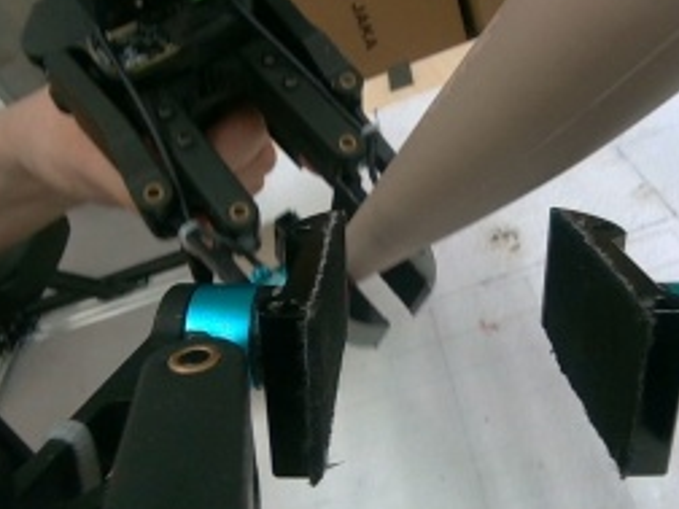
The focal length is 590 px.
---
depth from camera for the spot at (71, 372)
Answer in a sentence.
Seen from the camera, the spot at (71, 372) lies at a depth of 56.0 inches.
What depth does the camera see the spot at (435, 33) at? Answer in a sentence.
The depth of the spot at (435, 33) is 71.4 inches.
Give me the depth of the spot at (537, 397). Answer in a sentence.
The distance between the lens and the spot at (537, 397) is 9.0 inches.
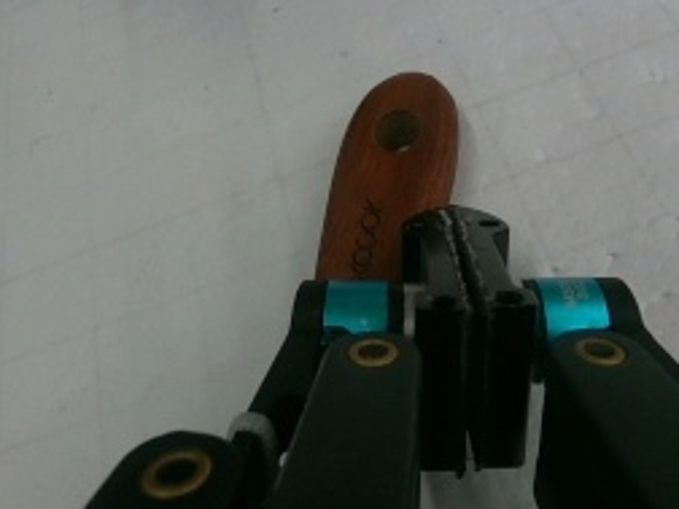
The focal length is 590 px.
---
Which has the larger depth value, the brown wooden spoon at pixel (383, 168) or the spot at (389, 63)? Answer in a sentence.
Ranking the brown wooden spoon at pixel (383, 168) and the spot at (389, 63) by depth, the farther comes out as the spot at (389, 63).
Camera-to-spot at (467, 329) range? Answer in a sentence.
The distance between the lens and the spot at (467, 329) is 2.9 inches.
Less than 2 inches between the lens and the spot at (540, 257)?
Nope.
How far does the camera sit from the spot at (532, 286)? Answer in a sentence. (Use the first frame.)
The camera sees the spot at (532, 286) at a depth of 10.6 inches.
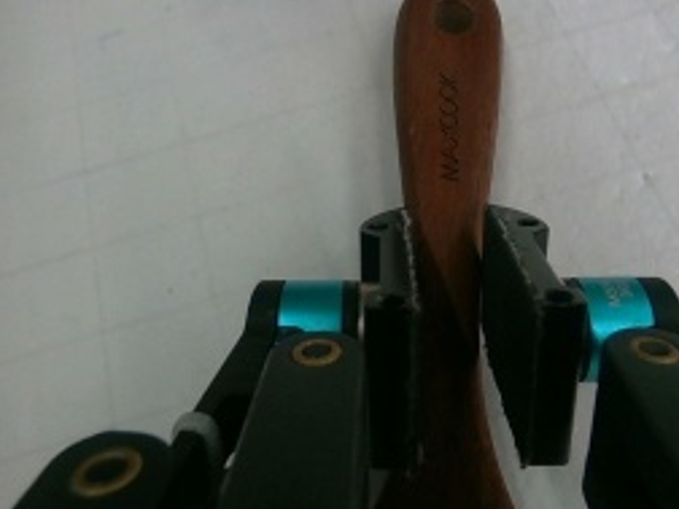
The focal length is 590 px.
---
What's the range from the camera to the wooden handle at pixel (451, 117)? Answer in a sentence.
The wooden handle at pixel (451, 117) is at a depth of 4.0 inches.
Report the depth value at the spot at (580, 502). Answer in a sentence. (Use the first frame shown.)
The depth of the spot at (580, 502) is 7.7 inches.
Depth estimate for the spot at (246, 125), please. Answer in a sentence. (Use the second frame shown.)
The spot at (246, 125) is at a depth of 5.7 inches.
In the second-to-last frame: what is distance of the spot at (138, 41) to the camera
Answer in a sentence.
Seen from the camera, the spot at (138, 41) lies at a depth of 6.7 inches.
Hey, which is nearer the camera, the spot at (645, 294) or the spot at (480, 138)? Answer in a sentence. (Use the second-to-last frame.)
For the spot at (645, 294) versus the spot at (480, 138), closer to the camera is the spot at (645, 294).
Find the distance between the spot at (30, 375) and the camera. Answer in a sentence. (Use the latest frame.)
From the look of it, the spot at (30, 375) is 4.9 inches from the camera.
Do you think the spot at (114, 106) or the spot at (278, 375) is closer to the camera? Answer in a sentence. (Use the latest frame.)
Measured from the camera, the closer of the spot at (114, 106) and the spot at (278, 375) is the spot at (278, 375).
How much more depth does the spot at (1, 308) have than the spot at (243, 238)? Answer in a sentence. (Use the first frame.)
From the viewpoint, the spot at (1, 308) is farther than the spot at (243, 238) by approximately 7.5 inches.
